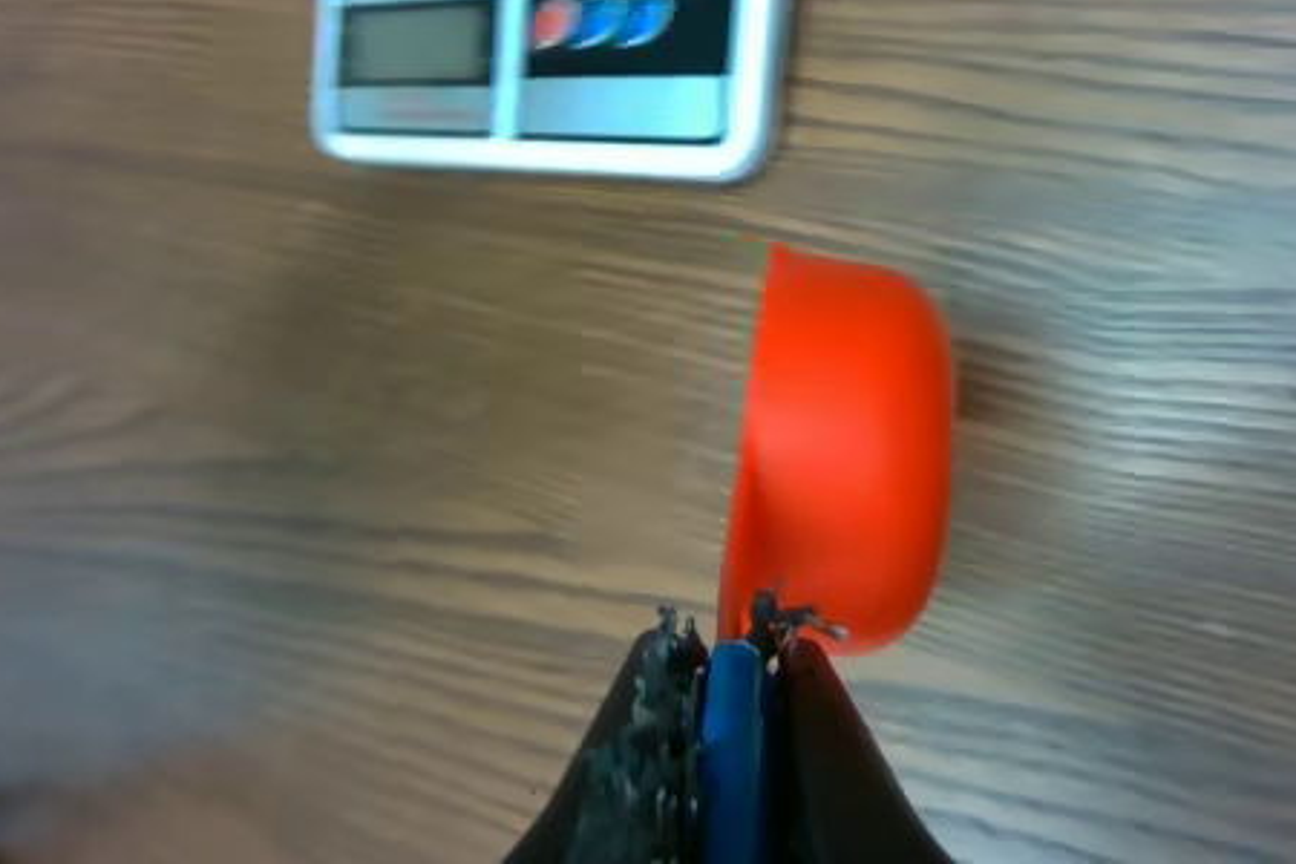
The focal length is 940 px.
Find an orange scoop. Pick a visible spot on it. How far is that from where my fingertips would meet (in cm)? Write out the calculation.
Where the fingertips would meet: pixel (756, 683), depth ≈ 9.5 cm
Orange scoop: pixel (845, 427), depth ≈ 12.0 cm
Forward = object depth - fingertip depth = 12.0 - 9.5 = 2.5 cm
Right of the fingertips ≈ 1.1 cm
Down from the fingertips ≈ -2.4 cm
Total distance = √(forward² + right² + down²) = √(2.5² + 1.1² + (-2.4)²) = 3.6 cm
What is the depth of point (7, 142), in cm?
39.5
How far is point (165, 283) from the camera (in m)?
0.339
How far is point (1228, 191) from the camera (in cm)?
19.1
